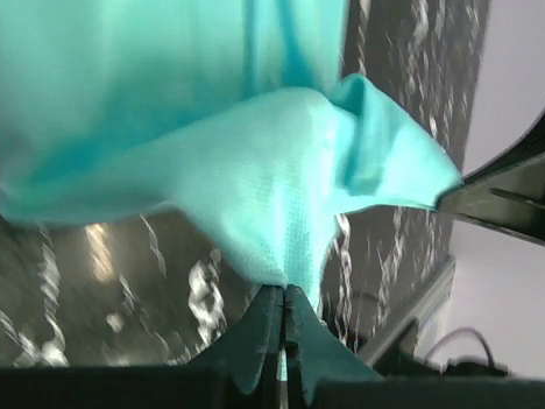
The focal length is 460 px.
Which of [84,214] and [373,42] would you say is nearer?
[84,214]

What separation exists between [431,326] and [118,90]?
2.374 feet

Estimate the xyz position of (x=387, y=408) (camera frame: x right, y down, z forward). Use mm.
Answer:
(8, 15, 31)

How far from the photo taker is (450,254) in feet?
2.725

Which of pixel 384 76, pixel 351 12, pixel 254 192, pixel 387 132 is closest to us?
pixel 254 192

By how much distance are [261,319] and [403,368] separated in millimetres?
531

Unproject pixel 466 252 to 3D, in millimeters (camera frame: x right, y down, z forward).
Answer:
(353, 87, 807)

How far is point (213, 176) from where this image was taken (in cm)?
15.5

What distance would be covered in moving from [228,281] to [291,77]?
0.128m

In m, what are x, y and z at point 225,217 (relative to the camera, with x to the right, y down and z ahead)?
(-0.015, 0.004, 0.150)

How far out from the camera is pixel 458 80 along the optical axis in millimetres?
584

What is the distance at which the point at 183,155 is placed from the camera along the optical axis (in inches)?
6.24

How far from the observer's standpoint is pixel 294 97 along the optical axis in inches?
7.27

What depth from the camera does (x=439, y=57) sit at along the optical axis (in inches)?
19.97

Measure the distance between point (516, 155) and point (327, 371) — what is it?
263 mm

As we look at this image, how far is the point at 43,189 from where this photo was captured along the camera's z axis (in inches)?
6.62

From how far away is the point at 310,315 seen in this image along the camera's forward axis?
111 millimetres

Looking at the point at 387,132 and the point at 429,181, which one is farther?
the point at 429,181

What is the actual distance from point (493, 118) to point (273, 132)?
650 mm

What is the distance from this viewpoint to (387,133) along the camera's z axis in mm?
224

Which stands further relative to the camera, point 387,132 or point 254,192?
point 387,132

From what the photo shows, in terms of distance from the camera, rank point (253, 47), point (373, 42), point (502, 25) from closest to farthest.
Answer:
1. point (253, 47)
2. point (373, 42)
3. point (502, 25)

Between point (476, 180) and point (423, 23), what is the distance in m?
0.228
